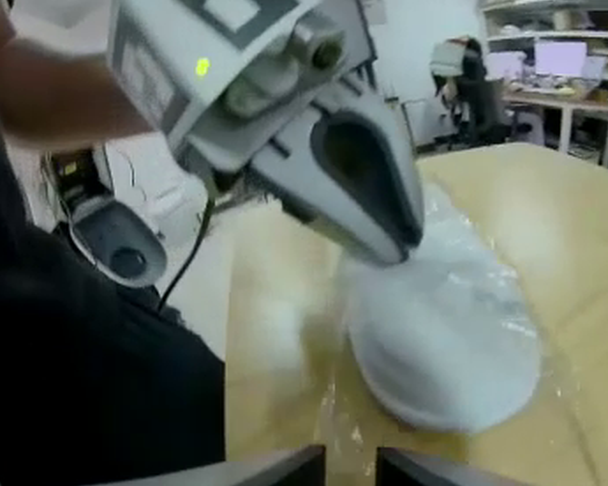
How far does pixel (418, 141) lie from the point of view of this shot? I need it in m. Round it. Answer: Approx. 3.1 metres
Which is nearer in depth, pixel (385, 217) or pixel (189, 273)? Answer: Pixel (385, 217)
Let me know the depth of pixel (222, 309). I need it in m. Round it. Answer: Approx. 1.6 metres
